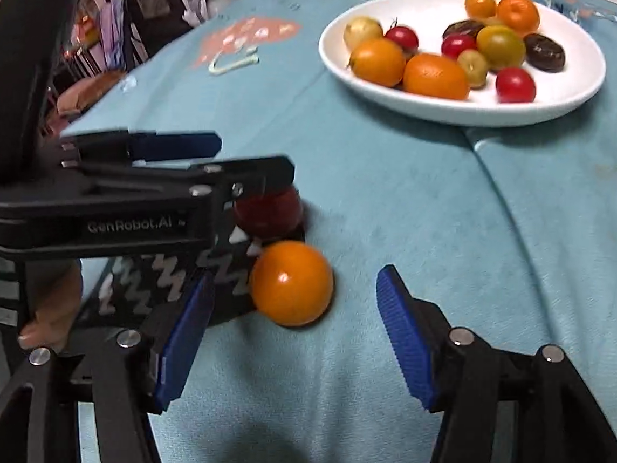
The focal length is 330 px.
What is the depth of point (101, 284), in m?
0.19
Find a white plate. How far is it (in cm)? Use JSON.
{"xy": [423, 9], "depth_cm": 31.9}
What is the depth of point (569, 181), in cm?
14.5
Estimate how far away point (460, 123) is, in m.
0.18
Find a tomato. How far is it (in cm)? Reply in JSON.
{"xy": [515, 85], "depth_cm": 17.4}
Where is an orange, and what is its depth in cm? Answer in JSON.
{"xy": [290, 283], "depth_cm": 13.1}
